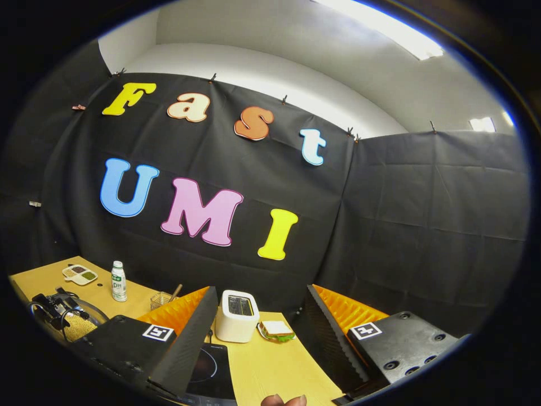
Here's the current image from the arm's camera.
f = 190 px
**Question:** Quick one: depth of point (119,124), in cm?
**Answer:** 67.9 cm

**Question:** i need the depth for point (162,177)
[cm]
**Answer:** 82.6 cm

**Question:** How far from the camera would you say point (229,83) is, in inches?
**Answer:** 43.4 in

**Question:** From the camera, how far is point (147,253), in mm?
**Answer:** 756 mm

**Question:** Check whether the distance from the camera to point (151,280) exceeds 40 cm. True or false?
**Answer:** True

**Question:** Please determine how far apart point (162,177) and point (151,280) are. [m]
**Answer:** 0.638 m

